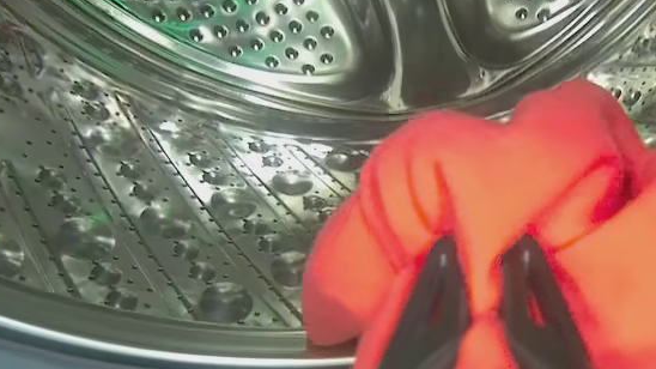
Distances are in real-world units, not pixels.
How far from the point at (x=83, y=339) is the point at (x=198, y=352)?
Around 3.8 centimetres, point to point.
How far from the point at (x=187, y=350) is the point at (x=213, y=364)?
Around 1.3 centimetres, point to point.
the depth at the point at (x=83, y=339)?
I'd estimate 22.4 centimetres.
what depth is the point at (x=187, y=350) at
22.2 centimetres or so.
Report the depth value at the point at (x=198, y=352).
I'd estimate 22.1 centimetres.
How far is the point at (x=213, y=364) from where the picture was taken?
Maybe 21.4 centimetres.
